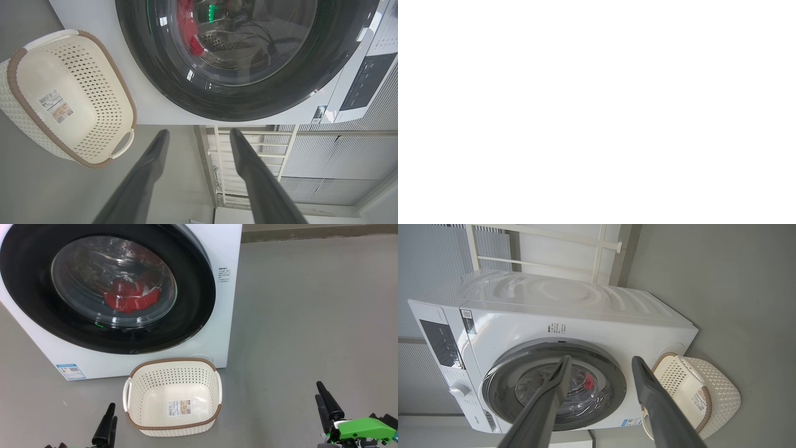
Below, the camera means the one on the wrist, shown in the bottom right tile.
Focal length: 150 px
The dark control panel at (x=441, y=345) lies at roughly 0.40 metres from the camera.
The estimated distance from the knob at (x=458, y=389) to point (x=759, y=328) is 0.85 metres.
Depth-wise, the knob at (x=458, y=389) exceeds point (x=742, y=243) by 0.08 metres.
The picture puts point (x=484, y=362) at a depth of 0.44 metres.
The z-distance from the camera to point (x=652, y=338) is 0.47 metres.
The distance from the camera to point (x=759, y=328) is 0.35 metres.
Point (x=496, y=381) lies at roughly 0.43 metres from the camera.
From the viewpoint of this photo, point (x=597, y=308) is 0.47 metres away.
